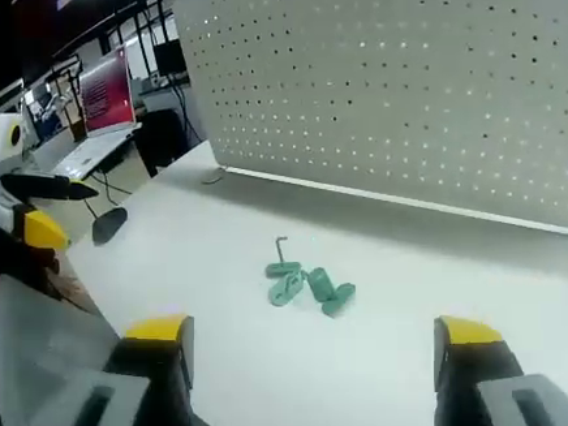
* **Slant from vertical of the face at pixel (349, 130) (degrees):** 0
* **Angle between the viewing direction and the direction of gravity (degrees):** 52
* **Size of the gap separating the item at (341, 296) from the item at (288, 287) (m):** 0.036
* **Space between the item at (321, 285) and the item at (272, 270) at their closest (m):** 0.019
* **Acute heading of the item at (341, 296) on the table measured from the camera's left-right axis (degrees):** 36
